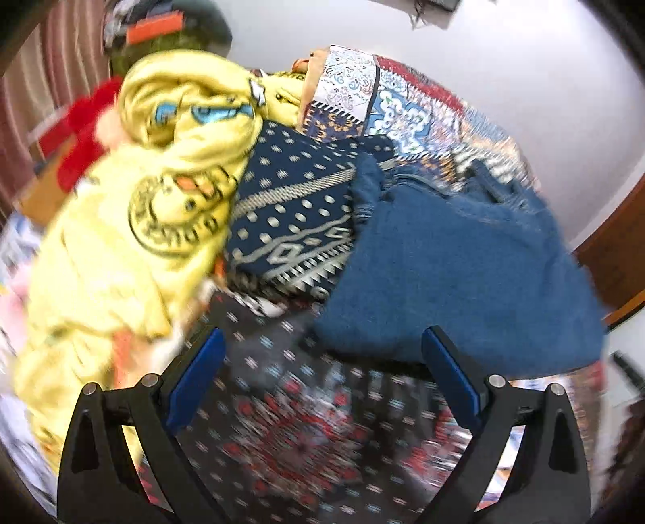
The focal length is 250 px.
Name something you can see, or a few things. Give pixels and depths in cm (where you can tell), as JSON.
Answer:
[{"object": "blurred dark patterned bedspread", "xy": [306, 435], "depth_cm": 13.5}, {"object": "crumpled yellow printed garment", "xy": [133, 225], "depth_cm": 17.9}, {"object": "jeans", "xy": [463, 262]}]

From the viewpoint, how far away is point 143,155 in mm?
228

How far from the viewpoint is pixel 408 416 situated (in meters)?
0.147

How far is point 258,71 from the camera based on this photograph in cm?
59.7

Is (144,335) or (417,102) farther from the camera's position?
(417,102)

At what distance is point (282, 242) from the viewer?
0.195m

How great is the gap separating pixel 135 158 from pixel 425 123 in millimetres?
491

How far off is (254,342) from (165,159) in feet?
0.683

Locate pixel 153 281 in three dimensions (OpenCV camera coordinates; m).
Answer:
(-0.139, 0.017, 0.169)

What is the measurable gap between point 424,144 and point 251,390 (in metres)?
0.469

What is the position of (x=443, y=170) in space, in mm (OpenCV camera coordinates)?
(197, -148, 351)

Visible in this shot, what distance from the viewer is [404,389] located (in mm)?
161

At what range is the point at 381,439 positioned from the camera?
135 millimetres

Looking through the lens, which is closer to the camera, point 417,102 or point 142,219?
point 142,219

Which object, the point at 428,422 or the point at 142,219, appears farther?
the point at 142,219

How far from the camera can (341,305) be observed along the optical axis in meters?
0.154

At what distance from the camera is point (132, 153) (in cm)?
22.5

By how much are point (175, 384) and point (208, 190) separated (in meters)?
0.196
